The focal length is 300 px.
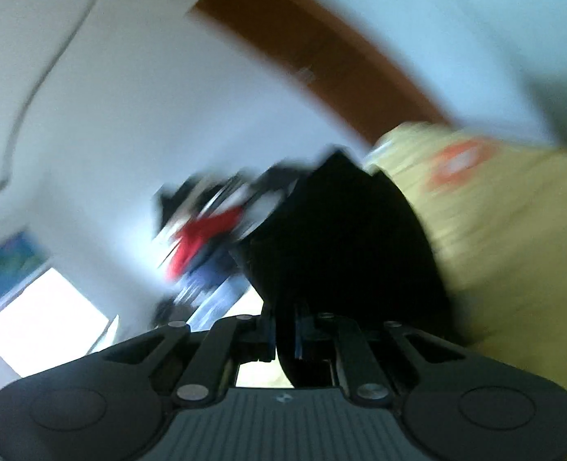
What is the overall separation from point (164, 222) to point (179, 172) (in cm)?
57.2

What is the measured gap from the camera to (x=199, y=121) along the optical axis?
254.3cm

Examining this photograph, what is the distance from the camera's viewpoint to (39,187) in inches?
112.52

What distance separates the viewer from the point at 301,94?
2.414 metres

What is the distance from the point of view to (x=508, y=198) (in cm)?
21.3

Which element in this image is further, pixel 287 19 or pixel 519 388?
pixel 287 19

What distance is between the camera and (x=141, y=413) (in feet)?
0.152

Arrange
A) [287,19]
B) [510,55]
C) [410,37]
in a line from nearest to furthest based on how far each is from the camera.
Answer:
[510,55]
[410,37]
[287,19]

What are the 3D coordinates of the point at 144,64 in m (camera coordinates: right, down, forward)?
(-1.298, -1.540, 2.354)

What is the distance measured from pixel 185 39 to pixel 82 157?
1632mm

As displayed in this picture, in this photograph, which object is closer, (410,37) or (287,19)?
(410,37)

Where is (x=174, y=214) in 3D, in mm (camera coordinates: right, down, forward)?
(-878, -131, 2370)

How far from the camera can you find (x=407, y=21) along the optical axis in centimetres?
80.9

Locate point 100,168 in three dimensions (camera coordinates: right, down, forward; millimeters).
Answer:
(-1907, -645, 2743)

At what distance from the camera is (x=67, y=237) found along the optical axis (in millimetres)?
3044

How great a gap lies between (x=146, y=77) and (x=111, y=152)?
0.819 metres

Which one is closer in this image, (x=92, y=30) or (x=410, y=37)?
(x=410, y=37)

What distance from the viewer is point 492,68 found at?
0.658 m

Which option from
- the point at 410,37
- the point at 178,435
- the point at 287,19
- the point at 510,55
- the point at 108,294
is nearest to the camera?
the point at 178,435

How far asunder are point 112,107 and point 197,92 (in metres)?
0.922

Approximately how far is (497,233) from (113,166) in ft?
10.572

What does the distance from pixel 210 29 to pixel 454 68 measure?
2196mm

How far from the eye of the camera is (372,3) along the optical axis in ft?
2.813
